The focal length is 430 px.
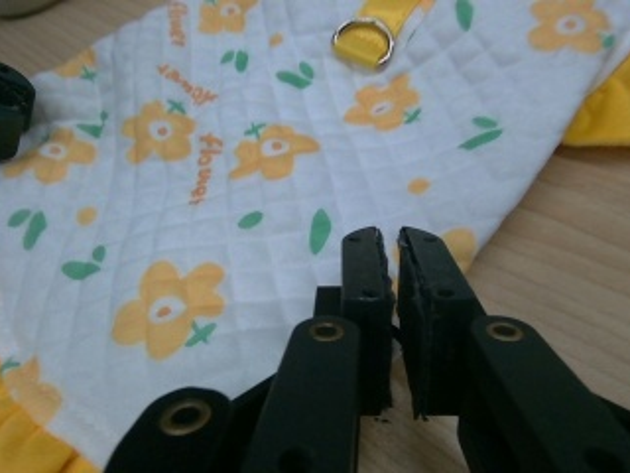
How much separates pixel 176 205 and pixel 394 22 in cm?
11.1

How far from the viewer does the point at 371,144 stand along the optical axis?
0.146 m

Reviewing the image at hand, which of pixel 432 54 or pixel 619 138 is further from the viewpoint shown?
pixel 432 54

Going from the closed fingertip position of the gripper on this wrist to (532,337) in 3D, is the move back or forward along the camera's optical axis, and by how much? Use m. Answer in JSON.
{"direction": "back", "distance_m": 0.047}

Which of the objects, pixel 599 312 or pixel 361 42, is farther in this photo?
pixel 361 42

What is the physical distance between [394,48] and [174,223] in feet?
0.349

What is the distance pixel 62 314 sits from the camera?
0.128 meters

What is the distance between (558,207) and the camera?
0.128 metres

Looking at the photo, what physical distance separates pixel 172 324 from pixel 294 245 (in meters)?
0.038

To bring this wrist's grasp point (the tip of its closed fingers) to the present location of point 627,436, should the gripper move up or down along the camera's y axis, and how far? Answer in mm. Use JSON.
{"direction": "down", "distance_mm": 17}

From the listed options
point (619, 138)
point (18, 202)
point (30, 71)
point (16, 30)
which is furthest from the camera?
point (16, 30)

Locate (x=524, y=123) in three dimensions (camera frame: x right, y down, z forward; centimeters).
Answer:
(6.6, -3.5, 12.8)

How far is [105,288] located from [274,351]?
0.058 m

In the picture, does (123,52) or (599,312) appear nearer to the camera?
(599,312)

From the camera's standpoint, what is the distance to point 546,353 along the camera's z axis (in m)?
0.061

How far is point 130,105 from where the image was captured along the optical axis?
17.6 cm

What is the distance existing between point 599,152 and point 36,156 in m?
0.202

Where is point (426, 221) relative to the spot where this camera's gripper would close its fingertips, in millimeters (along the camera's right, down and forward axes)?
(12, -10, 5)

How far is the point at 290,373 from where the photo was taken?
61 millimetres

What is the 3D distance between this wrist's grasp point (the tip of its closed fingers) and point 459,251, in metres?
0.023

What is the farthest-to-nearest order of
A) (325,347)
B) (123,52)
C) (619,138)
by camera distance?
1. (123,52)
2. (619,138)
3. (325,347)

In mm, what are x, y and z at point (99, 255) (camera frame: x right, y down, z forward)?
(-66, 6, 138)

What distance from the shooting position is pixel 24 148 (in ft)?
0.564

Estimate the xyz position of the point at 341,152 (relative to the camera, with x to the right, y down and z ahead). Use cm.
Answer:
(0.9, -2.8, 14.5)

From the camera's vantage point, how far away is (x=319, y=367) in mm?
62

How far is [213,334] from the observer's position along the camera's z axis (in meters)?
0.110

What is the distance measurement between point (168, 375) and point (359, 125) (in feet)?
0.332
